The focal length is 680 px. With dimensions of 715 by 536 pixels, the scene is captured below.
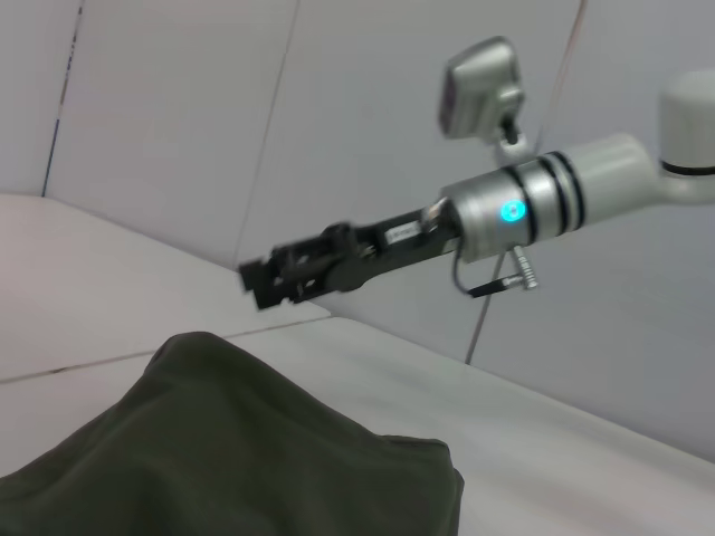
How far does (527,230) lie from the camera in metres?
0.473

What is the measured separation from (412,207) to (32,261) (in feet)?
1.499

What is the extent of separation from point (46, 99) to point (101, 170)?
0.444 feet

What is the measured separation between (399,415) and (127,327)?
267 millimetres

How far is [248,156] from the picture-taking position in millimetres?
980

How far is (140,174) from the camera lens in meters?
1.058

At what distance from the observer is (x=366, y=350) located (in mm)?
804

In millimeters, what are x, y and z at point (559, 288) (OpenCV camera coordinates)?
(251, 19, 820)

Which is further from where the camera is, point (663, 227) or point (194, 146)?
point (194, 146)

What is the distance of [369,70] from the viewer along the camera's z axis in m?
0.894

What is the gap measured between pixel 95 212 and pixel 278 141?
0.350 meters

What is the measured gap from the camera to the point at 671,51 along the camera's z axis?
754 millimetres

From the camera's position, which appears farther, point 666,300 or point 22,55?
point 22,55

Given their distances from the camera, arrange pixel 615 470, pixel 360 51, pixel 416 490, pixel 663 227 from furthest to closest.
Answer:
1. pixel 360 51
2. pixel 663 227
3. pixel 615 470
4. pixel 416 490

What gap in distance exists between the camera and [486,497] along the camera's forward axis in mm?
506

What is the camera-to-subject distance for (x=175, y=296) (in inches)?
31.08

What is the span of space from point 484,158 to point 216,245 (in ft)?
1.366

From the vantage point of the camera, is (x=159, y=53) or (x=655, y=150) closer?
(x=655, y=150)

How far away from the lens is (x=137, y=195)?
41.87 inches

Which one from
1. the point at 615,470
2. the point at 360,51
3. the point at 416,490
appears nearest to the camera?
the point at 416,490

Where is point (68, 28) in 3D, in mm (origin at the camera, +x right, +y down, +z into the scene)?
(-436, -380, 1067)

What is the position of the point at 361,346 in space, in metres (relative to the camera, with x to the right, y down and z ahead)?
(0.014, 0.089, 0.814)

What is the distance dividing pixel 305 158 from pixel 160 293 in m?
0.288
